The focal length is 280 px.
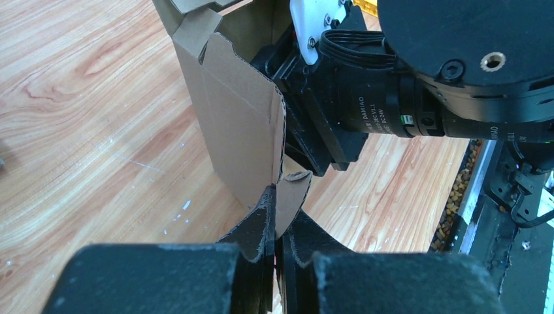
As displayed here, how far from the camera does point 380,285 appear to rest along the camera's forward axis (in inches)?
1.23

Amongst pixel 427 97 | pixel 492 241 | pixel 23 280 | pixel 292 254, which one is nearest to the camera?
pixel 292 254

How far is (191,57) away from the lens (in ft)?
0.49

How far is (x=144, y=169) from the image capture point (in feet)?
0.77

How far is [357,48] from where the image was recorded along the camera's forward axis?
0.489ft

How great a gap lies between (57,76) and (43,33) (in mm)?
48

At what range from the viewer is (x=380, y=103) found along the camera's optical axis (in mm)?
144

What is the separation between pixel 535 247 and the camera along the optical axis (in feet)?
1.04

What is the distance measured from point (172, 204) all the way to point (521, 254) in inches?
14.51

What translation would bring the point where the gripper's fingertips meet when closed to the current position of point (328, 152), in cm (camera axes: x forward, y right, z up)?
(4.5, 3.3, 2.3)

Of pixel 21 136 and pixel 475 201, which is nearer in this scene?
pixel 21 136

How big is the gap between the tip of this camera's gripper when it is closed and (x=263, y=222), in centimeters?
5.4

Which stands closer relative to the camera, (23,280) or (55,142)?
(23,280)

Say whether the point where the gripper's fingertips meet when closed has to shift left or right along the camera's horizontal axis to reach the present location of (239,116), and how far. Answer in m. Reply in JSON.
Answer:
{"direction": "left", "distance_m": 0.021}

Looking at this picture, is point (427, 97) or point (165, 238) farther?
point (165, 238)

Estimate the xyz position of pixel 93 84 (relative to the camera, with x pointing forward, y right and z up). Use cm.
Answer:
(24.8, -16.8, 6.6)

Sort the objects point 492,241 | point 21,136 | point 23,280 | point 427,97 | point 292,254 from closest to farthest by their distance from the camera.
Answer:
1. point 292,254
2. point 427,97
3. point 23,280
4. point 21,136
5. point 492,241

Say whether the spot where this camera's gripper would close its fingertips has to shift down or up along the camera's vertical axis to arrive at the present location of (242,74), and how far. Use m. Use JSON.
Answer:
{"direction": "up", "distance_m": 0.057}

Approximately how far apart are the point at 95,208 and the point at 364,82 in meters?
0.21

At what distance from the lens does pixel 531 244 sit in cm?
31.7

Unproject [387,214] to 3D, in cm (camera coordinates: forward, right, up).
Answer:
(28.6, 10.6, -5.5)

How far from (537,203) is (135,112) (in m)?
0.46

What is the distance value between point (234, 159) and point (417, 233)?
211mm

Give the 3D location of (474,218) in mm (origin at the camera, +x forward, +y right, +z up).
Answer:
(317, 219, -66)

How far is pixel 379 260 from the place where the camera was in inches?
1.31

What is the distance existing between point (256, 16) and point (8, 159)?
21.3 centimetres

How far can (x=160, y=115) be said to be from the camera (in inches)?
10.06
